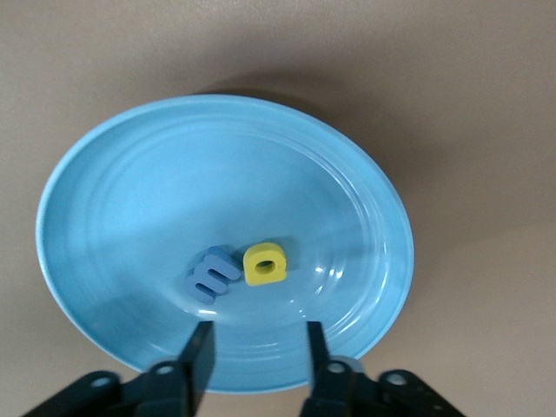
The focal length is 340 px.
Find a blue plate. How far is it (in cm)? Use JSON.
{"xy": [105, 182], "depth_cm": 16.8}
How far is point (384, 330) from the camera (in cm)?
20.2
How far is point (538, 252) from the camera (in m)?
0.20
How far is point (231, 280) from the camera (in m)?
0.21
